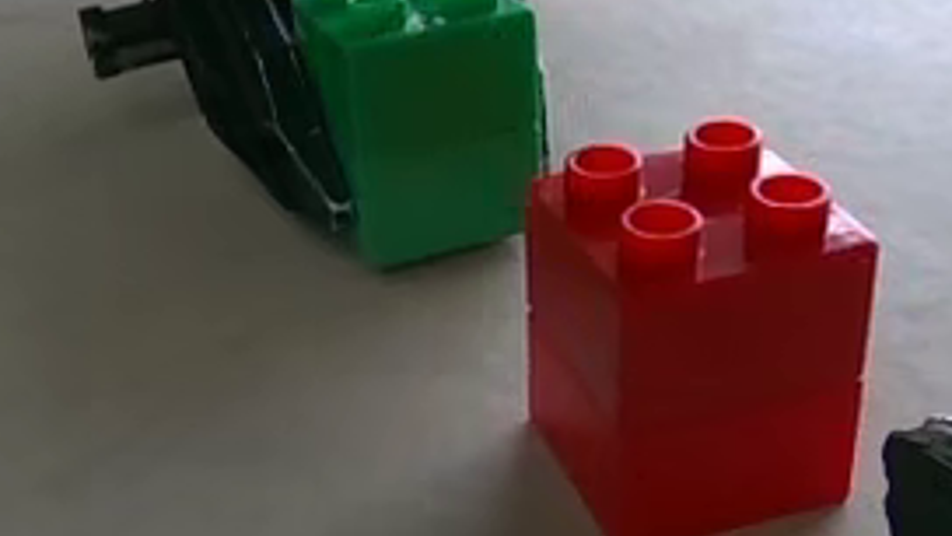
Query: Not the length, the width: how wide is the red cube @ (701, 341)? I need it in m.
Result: The red cube @ (701, 341): about 0.042 m.
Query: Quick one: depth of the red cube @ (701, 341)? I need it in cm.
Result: I'd estimate 15.7 cm.
